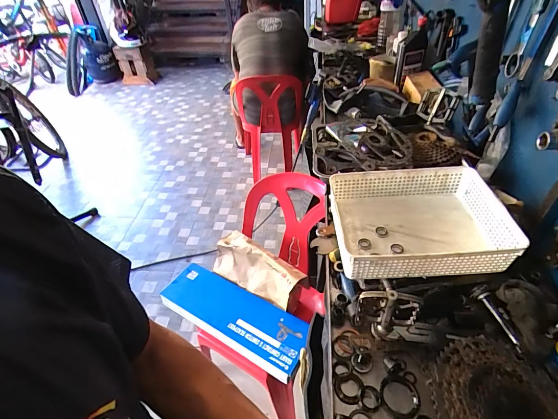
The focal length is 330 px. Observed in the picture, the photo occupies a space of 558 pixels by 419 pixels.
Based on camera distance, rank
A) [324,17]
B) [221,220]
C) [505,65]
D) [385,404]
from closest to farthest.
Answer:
[385,404] < [505,65] < [221,220] < [324,17]

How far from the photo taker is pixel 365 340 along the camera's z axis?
57.1 cm

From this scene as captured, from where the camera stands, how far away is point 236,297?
3.603 feet

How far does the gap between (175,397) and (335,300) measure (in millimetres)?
364

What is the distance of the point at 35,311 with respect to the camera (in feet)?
0.668

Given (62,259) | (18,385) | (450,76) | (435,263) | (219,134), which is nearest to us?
(18,385)

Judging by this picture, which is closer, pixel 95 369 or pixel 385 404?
pixel 95 369

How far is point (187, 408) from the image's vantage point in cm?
37.6

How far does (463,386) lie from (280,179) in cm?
75.7

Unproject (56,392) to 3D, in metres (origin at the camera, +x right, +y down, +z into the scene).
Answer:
(-0.134, 0.111, 0.198)

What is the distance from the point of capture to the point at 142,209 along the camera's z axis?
7.349ft

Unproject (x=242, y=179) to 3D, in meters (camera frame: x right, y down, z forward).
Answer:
(-0.257, -0.213, 2.328)

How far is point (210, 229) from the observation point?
2029 millimetres

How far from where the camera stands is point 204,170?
7.966ft

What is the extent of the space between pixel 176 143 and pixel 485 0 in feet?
8.523

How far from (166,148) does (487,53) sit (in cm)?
252.0

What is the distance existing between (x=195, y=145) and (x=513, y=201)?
7.872ft

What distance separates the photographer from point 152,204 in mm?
2231

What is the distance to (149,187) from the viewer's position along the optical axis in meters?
2.385

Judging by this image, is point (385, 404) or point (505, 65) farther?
point (505, 65)

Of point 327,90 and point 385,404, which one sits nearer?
point 385,404

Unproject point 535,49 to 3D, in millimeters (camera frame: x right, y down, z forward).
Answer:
(529, -330, 675)

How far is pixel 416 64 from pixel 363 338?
1087 millimetres
